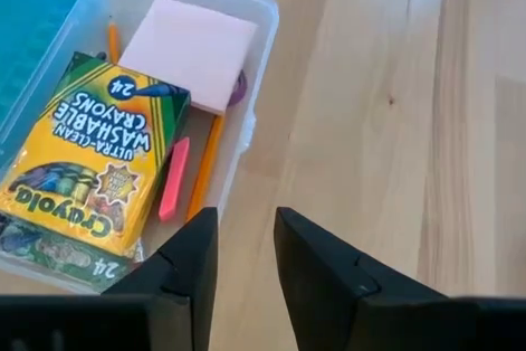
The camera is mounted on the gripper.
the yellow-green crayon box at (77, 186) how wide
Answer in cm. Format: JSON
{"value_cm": 6.9}

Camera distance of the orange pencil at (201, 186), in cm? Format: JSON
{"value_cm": 22.3}

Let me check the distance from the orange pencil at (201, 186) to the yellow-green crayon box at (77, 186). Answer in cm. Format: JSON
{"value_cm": 7.4}

